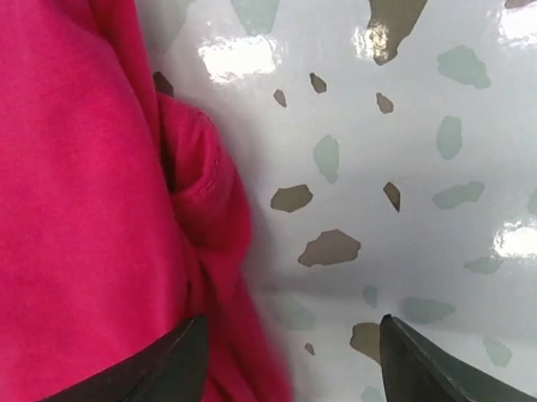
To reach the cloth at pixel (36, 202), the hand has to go left.
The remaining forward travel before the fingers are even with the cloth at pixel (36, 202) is 3.3 centimetres.
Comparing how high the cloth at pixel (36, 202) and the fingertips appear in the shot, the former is higher.
